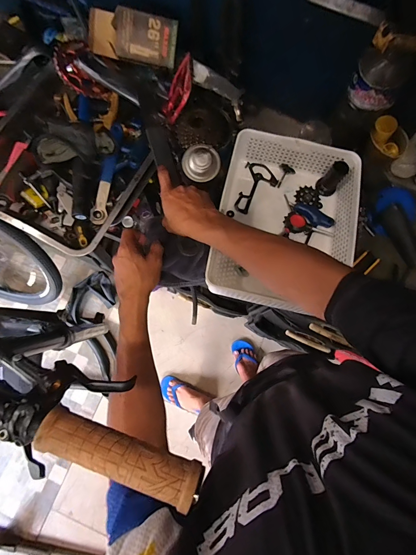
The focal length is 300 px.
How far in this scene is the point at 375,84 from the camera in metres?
0.467

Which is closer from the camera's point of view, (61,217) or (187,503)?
(187,503)

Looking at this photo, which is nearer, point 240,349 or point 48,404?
point 48,404

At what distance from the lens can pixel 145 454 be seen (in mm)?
234

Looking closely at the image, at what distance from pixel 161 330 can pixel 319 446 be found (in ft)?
4.073

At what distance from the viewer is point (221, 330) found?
1.439 meters

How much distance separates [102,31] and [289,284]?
61.4 centimetres

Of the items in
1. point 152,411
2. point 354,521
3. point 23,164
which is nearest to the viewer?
point 354,521

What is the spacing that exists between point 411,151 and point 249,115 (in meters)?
0.348

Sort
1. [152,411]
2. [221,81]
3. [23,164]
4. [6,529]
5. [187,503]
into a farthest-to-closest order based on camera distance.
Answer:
[6,529], [221,81], [23,164], [152,411], [187,503]

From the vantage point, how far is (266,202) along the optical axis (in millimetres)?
627

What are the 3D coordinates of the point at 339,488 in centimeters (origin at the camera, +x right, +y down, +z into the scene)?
(9.3, 14.9, 20.9)

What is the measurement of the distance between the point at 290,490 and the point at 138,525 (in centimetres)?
15.6

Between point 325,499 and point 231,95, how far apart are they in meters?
0.686

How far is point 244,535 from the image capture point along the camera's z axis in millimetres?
227

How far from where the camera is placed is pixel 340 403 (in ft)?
0.964

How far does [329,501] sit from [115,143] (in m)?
0.606

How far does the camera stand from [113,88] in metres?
0.582

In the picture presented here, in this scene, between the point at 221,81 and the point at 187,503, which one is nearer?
the point at 187,503

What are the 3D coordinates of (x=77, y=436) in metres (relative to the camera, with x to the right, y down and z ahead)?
(-0.104, 0.126, 0.235)

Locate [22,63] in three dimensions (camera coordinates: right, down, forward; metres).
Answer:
(-0.378, -0.435, 0.601)

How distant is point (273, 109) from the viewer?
2.232 feet

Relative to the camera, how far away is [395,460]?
0.639ft
